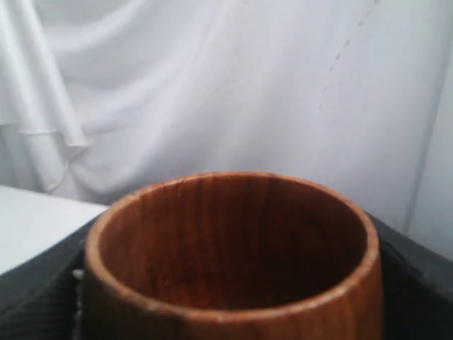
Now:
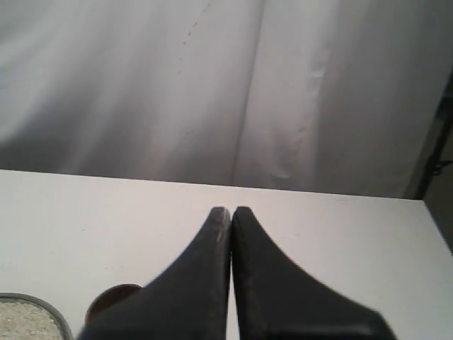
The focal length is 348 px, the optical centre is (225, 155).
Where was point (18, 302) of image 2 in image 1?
out of view
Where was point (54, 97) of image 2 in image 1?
[176, 135]
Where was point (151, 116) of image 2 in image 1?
[284, 160]
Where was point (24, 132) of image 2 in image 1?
[144, 174]
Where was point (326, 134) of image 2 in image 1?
out of view
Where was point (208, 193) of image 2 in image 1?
hidden
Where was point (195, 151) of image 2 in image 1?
hidden
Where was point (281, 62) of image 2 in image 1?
out of view
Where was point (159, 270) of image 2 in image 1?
out of view
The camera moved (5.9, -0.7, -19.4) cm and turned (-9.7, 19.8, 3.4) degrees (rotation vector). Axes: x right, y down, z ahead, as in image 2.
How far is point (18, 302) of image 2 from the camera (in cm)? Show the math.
Same point in image 1: out of view, so can't triangulate
Depth by eye ≈ 41.4 cm
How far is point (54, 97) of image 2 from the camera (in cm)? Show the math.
Same point in image 1: (176, 135)
Lens distortion: small
With the camera's turn undone = (176, 135) rotated by (9.7, -19.8, -3.4) degrees = (35, 75)
Disparity in y = 75 - 97 = -22 px
Pixels from centre = 75 - 155 = -80 px
Depth = (focal length · move down - pixels from centre · move ahead) / disparity = (348 · (-0.7) - (-80) · (-19.4)) / (-22) = (-243.6 - 1552) / (-22) = -1795.6 / (-22) = 81.6 cm
